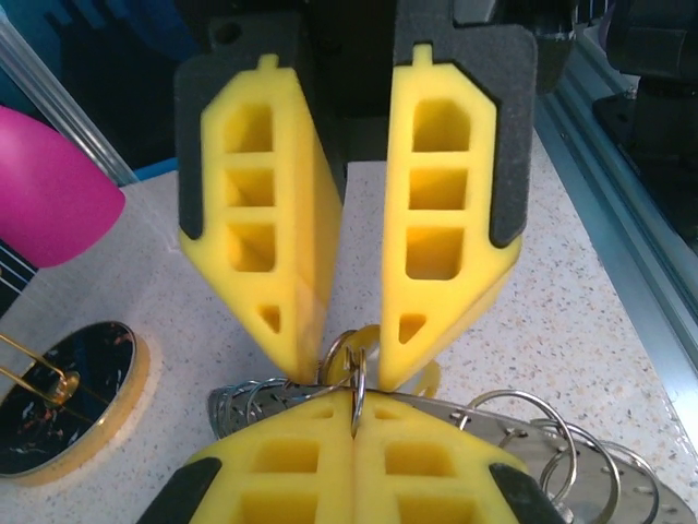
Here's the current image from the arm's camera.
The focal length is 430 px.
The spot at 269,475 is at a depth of 62 millimetres.
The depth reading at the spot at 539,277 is 319 millimetres.
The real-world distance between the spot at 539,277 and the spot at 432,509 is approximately 291 millimetres.
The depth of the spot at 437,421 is 77 millimetres.
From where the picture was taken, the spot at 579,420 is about 244 millimetres away.
